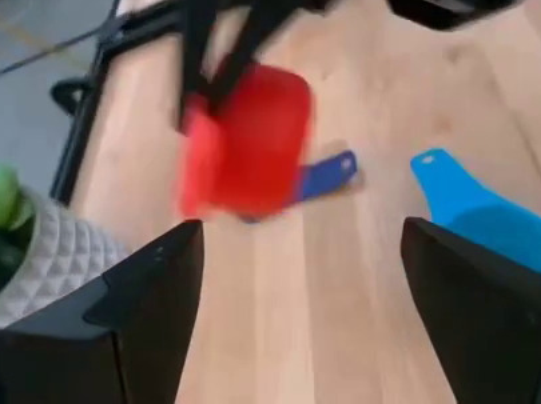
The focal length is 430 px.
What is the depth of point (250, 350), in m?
0.34
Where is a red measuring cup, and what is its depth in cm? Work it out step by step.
Pixel: (243, 142)
Edges: (187, 137), (304, 147)
Apparent size = √((304 - 187)² + (147 - 137)²) = 117 px
True size ≈ 4.9 cm
Distance = focal length · true size / apparent size = 430 · 4.9 / 117 = 18.0 cm
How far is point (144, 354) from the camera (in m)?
0.07
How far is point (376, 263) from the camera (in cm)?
33.5
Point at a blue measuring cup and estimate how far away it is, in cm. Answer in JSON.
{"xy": [469, 210], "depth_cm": 28.8}
